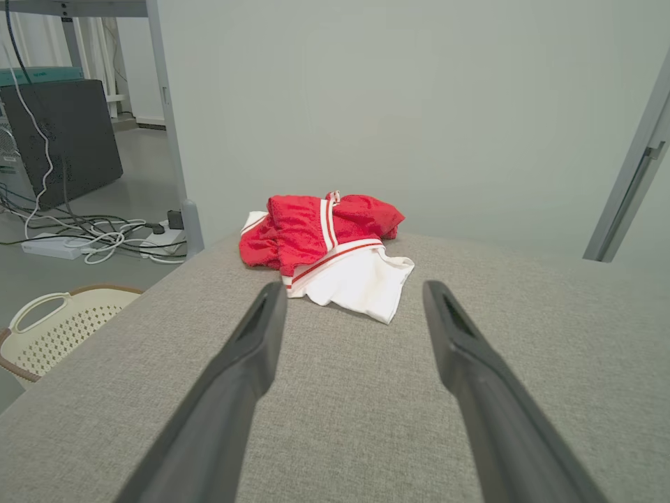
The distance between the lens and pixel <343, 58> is 68.1 centimeters.
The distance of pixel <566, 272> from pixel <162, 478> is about 45.9 centimeters.
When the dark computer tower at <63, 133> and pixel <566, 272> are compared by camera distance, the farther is the dark computer tower at <63, 133>.
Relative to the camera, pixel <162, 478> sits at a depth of 5.3 centimeters.
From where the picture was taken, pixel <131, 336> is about 30.3 centimeters away.
